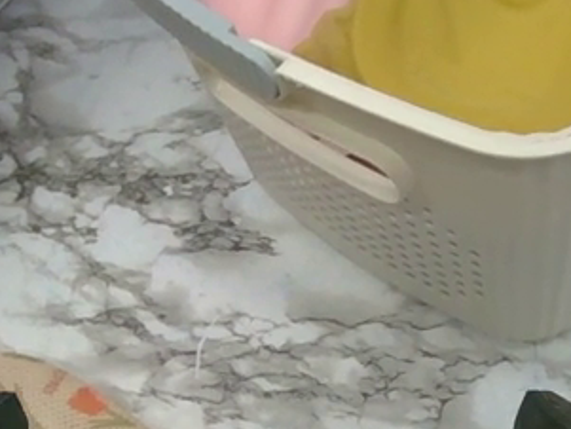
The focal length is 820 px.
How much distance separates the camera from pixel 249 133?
43.0cm

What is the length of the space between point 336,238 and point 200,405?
12.1 cm

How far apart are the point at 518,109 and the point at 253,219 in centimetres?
19.7

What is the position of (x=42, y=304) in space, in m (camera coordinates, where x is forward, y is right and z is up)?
(0.518, -0.153, -0.057)

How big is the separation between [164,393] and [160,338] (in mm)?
35

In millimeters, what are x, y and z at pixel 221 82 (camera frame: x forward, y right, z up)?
(389, -30, 60)

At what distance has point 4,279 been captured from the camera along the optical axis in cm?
53.5

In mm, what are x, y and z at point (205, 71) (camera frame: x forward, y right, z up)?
(391, -37, 65)

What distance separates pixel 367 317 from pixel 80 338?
0.175 m

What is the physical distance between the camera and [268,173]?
468 millimetres

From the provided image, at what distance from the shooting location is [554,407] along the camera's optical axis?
5.12 inches

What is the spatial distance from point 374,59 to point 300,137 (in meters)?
0.047

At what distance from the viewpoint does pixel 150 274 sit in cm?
50.9

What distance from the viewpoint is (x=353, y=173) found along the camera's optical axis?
1.144 feet

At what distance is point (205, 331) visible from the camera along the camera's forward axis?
47.9 cm

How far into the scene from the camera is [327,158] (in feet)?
1.169

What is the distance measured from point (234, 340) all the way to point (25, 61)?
0.989 ft

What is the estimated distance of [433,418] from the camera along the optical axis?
0.419m
